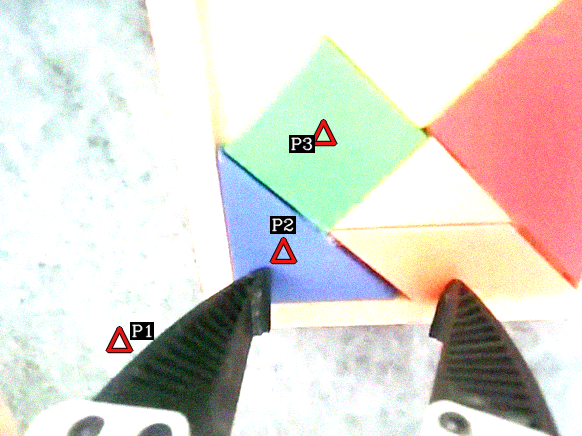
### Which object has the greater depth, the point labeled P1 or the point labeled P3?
point labeled P1

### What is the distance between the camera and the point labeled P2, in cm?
11.8

